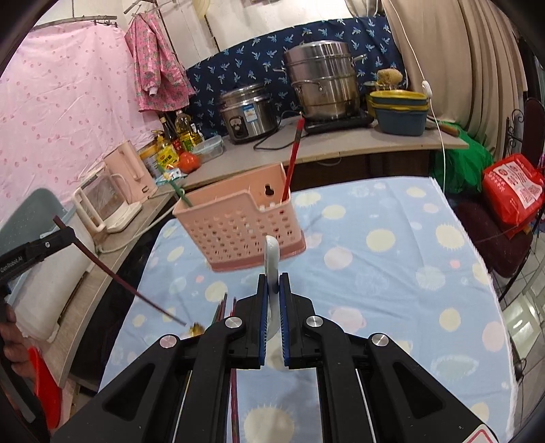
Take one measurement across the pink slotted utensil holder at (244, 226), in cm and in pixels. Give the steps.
True span ≈ 16.1 cm
Opposite edges: (225, 179), (251, 267)
Span in pixels = √((251 - 225)² + (267 - 179)²) = 92 px
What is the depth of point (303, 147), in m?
0.686
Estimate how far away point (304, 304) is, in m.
0.089
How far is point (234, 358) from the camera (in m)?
0.062
